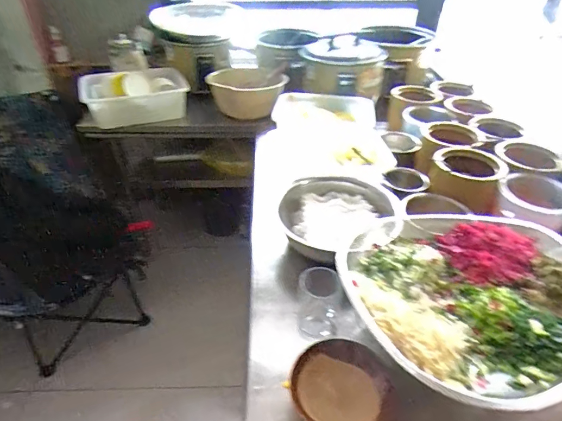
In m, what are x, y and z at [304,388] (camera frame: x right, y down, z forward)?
(0.038, 0.289, 0.628)

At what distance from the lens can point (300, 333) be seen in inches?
30.62

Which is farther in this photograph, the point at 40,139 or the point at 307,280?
the point at 40,139

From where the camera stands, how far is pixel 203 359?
2.136m

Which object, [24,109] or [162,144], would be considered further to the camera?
[162,144]

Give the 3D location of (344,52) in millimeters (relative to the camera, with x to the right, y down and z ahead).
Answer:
(276, -688, 1686)

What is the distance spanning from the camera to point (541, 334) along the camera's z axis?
0.579 metres

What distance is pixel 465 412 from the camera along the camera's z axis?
696 millimetres

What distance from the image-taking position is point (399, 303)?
0.628 metres

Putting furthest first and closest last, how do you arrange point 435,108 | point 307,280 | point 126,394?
point 126,394, point 435,108, point 307,280

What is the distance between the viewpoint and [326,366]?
2.117ft

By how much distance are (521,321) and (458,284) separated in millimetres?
142

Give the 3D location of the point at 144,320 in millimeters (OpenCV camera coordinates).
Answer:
(-633, 513, 1800)

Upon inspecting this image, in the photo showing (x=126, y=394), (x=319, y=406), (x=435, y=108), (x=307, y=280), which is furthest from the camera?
(x=126, y=394)

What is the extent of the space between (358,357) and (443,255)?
29.8 centimetres

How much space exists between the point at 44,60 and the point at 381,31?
1.457 m

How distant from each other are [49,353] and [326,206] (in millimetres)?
1348

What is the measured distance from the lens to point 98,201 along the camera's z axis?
5.712ft

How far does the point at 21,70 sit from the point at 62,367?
134.5cm

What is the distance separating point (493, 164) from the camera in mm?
973

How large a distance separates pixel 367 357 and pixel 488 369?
0.178 m

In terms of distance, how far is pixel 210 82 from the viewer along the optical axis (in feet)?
5.524

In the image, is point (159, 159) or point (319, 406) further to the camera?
point (159, 159)
